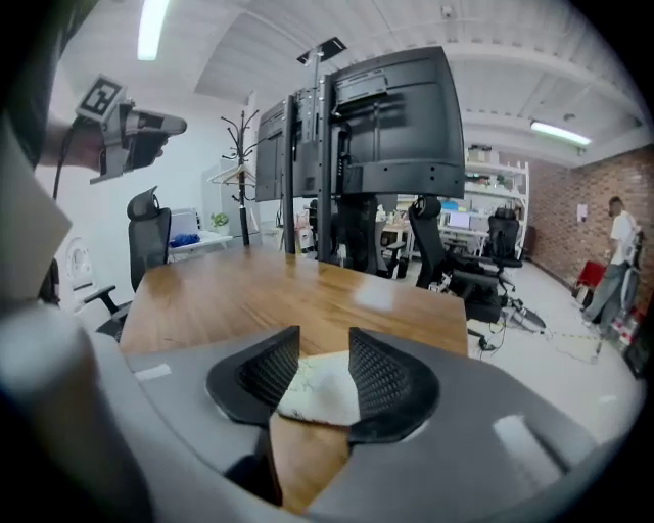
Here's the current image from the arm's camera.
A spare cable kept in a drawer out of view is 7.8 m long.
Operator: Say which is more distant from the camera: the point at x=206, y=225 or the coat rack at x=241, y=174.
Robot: The point at x=206, y=225
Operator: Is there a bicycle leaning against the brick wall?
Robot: No, there is no bicycle against the brick wall.
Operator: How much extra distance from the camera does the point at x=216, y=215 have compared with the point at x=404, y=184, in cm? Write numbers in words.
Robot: Fifty-seven centimetres
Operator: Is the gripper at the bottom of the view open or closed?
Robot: open
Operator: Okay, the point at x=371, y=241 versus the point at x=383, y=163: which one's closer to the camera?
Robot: The point at x=383, y=163
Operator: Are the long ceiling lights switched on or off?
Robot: switched on
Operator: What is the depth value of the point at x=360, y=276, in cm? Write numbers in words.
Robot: Forty-two centimetres
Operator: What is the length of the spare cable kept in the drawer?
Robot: 7.8 m
